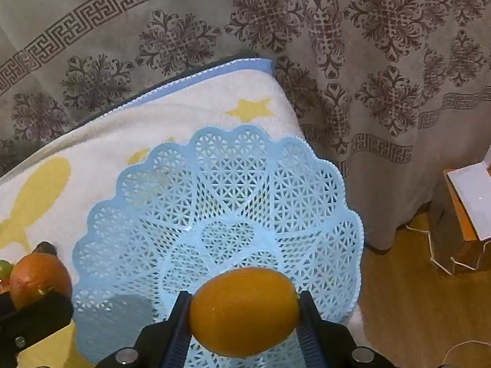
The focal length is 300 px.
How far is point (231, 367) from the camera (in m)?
0.183
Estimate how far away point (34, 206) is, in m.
0.381
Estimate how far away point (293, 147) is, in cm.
21.0
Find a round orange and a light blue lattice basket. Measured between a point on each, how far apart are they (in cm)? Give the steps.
Round orange: at (244, 311), depth ≈ 10.0 cm
Light blue lattice basket: at (217, 203), depth ≈ 26.2 cm
Gap in the image plane ≈ 5.4 cm
Depth gap = 26.2 - 10.0 = 16.2 cm
Distance = √(gap in the image plane² + depth gap²) = √(5.4² + 16.2²) = 17.1 cm
